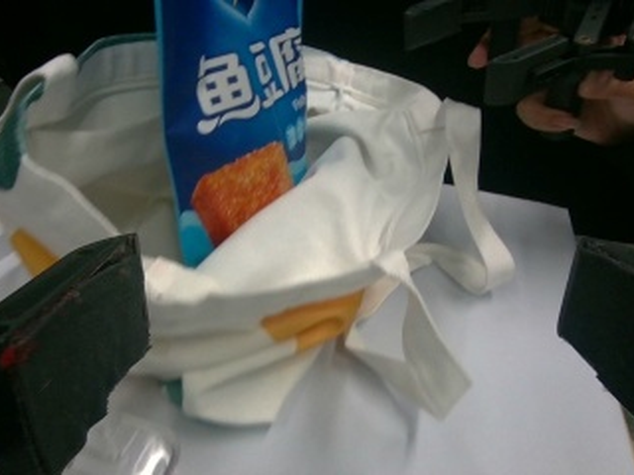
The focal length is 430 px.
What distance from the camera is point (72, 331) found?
2.63 inches

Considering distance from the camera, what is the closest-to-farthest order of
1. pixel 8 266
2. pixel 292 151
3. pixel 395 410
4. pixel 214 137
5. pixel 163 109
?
pixel 163 109
pixel 214 137
pixel 395 410
pixel 292 151
pixel 8 266

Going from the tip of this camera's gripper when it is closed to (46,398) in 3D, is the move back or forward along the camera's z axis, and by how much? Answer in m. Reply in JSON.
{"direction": "back", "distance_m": 0.053}

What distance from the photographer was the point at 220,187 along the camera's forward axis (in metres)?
0.242

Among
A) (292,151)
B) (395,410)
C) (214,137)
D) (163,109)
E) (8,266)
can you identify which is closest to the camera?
(163,109)

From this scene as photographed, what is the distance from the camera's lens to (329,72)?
383 mm

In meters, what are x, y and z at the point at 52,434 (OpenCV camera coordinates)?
(-0.039, 0.029, 0.062)

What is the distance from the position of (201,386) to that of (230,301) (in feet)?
0.214

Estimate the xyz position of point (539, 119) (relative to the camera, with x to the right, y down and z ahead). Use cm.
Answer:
(15.7, -8.3, 30.4)

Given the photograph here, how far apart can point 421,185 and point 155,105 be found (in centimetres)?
18.1

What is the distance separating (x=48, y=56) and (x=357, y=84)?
4.063 feet

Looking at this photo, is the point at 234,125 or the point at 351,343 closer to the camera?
the point at 234,125

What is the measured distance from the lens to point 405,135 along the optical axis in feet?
1.095

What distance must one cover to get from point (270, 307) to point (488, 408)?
0.151m

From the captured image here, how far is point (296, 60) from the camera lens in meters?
0.287

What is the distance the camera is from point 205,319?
0.182 meters

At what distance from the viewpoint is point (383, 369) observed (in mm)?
253

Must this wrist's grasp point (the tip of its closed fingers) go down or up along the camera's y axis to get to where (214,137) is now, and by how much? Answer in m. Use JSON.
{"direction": "up", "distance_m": 0.061}

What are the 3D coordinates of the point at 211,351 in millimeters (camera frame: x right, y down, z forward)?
(-54, 58, 217)

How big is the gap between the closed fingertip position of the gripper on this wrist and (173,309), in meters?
0.084

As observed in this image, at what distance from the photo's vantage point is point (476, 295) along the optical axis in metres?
0.325

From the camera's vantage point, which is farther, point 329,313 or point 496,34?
point 496,34

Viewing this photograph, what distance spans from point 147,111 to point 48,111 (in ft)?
0.222

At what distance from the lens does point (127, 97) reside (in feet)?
0.839

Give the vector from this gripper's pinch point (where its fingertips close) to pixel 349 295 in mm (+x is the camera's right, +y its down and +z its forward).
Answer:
(10, 26, 136)

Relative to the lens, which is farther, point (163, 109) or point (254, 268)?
point (254, 268)

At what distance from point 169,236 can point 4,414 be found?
0.940 ft
